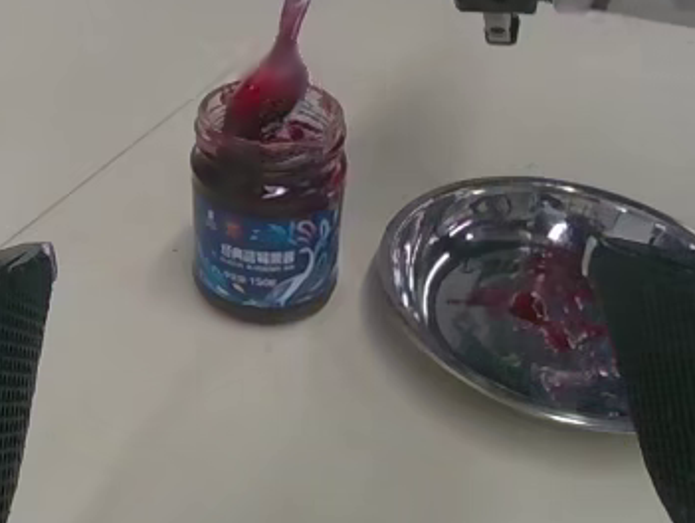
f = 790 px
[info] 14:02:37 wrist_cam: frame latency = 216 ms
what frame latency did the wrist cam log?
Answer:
the log says the frame latency was 216 ms.
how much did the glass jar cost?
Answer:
can't tell from the photo
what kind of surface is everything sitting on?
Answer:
it's all on a plain, light-coloured flat surface.
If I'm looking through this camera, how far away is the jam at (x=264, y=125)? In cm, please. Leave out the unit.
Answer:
27
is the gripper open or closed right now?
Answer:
it's open
